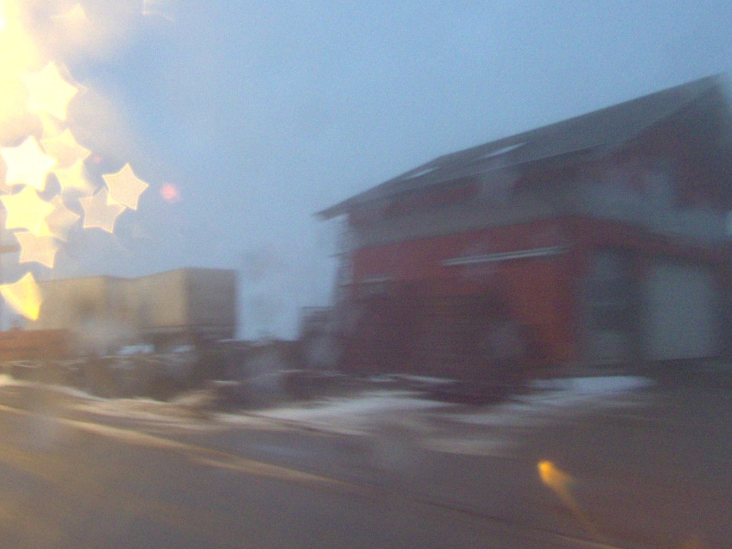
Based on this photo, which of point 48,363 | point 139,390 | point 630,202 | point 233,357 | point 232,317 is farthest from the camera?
point 232,317

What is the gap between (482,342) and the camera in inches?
425

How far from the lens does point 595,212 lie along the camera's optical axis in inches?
571

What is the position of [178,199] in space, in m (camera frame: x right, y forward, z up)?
(-0.54, 1.69, 0.21)

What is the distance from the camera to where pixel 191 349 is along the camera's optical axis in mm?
16914

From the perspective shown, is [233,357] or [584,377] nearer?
[584,377]

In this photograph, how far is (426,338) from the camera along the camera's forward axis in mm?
11650

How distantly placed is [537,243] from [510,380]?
202 inches

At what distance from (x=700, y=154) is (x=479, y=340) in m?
12.0

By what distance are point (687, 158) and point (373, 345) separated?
38.1ft

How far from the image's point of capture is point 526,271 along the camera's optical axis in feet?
49.3

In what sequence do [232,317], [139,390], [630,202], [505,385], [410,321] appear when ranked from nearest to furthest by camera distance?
[505,385]
[410,321]
[139,390]
[630,202]
[232,317]

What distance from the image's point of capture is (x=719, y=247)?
762 inches

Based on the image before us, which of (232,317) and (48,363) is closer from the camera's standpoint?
(48,363)

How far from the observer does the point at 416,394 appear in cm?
989

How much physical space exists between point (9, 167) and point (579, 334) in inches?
516

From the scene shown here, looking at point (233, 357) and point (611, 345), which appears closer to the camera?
point (611, 345)

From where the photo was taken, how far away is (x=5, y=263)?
12.2 meters

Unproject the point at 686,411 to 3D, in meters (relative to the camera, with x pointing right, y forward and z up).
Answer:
(4.36, 8.59, -1.84)

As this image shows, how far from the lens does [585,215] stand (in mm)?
14338

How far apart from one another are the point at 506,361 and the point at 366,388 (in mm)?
2334

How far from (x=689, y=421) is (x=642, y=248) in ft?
30.3

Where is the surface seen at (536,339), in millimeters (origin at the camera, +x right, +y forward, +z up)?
(3056, 11109, -1161)
